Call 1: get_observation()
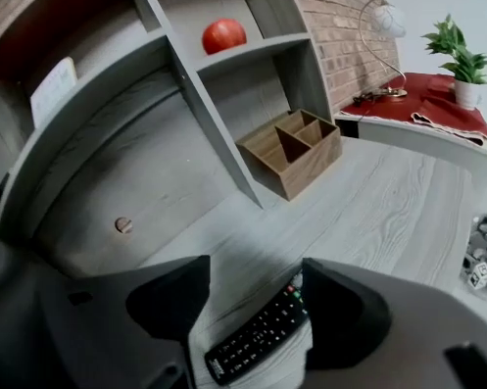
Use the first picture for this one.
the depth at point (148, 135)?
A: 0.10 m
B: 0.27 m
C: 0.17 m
B: 0.27 m
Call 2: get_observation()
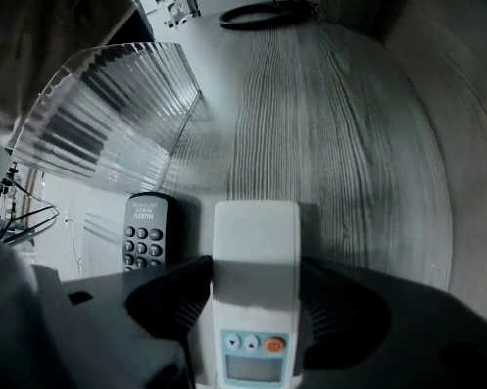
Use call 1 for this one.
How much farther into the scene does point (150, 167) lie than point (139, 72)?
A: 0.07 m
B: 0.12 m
B: 0.12 m
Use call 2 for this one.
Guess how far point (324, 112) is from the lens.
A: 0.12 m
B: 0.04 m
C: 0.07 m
A: 0.12 m
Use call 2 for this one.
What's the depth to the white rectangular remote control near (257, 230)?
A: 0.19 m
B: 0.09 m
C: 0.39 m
B: 0.09 m
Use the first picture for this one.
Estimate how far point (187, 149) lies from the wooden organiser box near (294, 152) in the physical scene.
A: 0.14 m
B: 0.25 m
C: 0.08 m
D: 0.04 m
B: 0.25 m
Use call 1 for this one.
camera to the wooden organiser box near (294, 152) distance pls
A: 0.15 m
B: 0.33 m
B: 0.33 m
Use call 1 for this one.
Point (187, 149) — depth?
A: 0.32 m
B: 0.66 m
A: 0.32 m
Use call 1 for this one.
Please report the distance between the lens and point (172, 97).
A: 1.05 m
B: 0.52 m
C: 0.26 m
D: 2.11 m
C: 0.26 m
